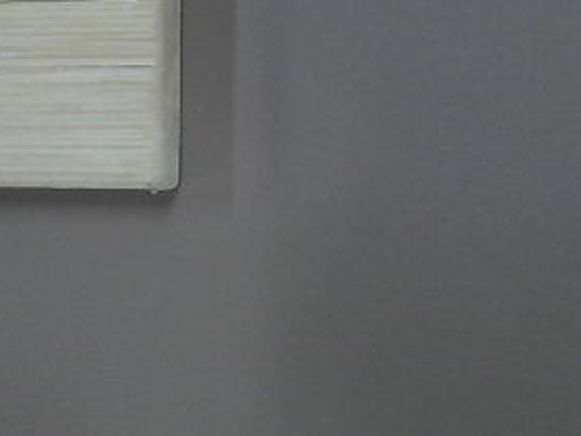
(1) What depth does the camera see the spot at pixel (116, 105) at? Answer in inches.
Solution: Roughly 13.2 in.
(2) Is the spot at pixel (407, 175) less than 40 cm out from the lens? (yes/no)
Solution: yes
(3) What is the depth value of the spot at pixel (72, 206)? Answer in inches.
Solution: The spot at pixel (72, 206) sits about 14.2 in away.
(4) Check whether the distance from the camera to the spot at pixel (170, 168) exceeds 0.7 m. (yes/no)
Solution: no
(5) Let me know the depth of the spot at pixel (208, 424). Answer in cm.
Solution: About 34.7 cm from the camera.
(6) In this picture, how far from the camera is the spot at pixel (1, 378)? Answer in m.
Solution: I'd say 0.373 m.
